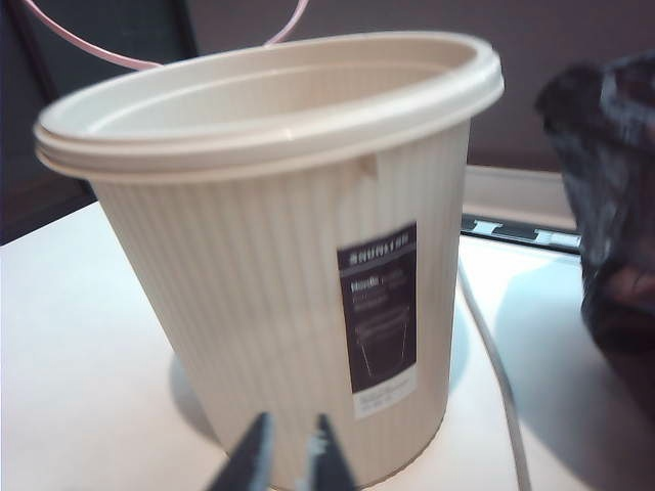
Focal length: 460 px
Distance, pixel (242,199) to the can located at (235,266), in mm? A rough figure will do.
The 3D distance between pixel (242,199) and the can located at (235,266) comes to 34 millimeters.
What depth does the camera see pixel (303,32) at, in mm? A rough figure will do.
Pixel (303,32) has a depth from the camera of 713 millimeters.
How far does the camera sit from the can located at (235,266), in mm? A rough figure will do.
In this image, the depth of the can located at (235,266) is roughly 202 millimeters.
Please report the distance between the lens and pixel (381,254). [mm] A rough figure will do.
Looking through the camera, pixel (381,254) is about 217 millimeters away.
Give me the depth of pixel (139,155). [mm] A rough figure will do.
The camera is separated from pixel (139,155) by 163 millimeters.
Pixel (447,433) — depth, in mm? A rough figure will do.
The camera sees pixel (447,433) at a depth of 342 millimeters.
